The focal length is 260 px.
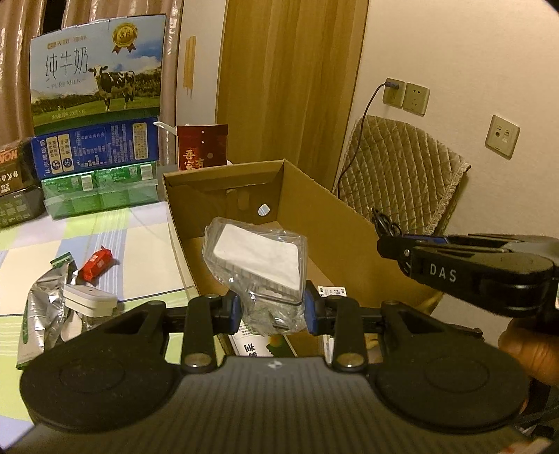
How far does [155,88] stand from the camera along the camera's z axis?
0.383 meters

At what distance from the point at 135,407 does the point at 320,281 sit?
0.364 metres

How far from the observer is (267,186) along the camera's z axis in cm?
44.6

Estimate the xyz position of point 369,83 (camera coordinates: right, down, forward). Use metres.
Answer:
(0.324, -0.476, 0.763)

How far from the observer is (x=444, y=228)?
0.627 m

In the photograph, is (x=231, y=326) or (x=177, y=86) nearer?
(x=231, y=326)

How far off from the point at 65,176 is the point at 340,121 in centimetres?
86.0

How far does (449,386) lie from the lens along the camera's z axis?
4.2cm

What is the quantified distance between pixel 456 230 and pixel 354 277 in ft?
1.591

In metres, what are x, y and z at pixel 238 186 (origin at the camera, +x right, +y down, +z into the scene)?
(-0.059, -0.058, 0.416)

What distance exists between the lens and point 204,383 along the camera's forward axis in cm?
5.1

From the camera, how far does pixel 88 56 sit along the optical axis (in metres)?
0.288

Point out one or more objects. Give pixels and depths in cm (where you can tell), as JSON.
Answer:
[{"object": "open cardboard box", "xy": [349, 224], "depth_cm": 32.5}, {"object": "clear plastic packet", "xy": [258, 258]}, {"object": "desk", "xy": [146, 255], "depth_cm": 38.6}, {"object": "silver foil bag", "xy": [43, 314]}, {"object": "red wrapped snack", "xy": [96, 267], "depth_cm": 31.9}]

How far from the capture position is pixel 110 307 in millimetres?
271

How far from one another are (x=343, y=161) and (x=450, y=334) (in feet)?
2.783

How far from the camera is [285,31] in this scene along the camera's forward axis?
0.597 m

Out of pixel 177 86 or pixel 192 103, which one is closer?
pixel 192 103

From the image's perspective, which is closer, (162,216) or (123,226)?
(123,226)
